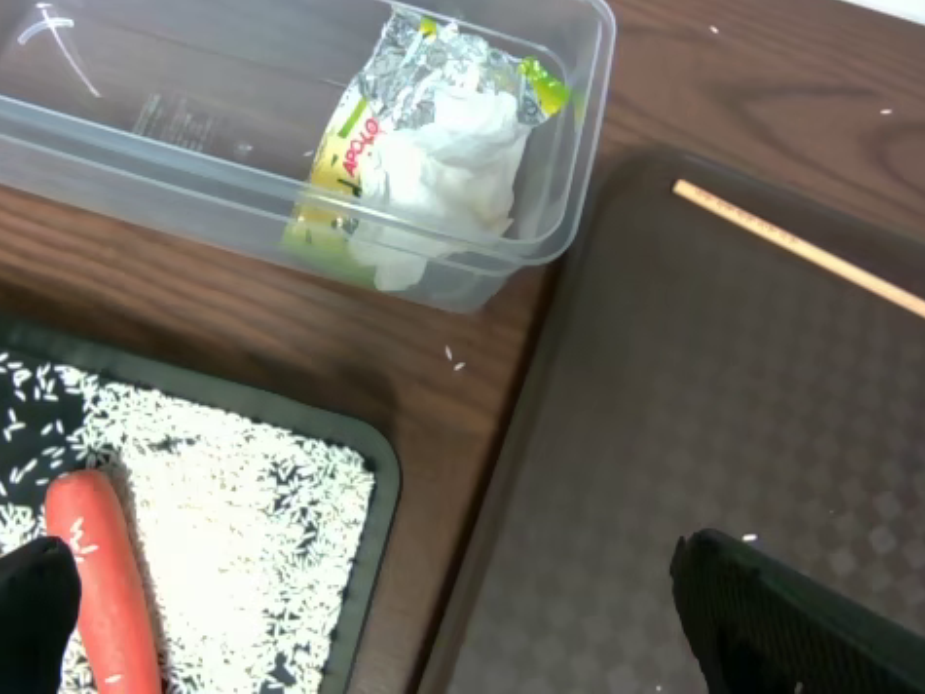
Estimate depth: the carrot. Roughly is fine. approximately 10 inches
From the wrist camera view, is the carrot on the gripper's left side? yes
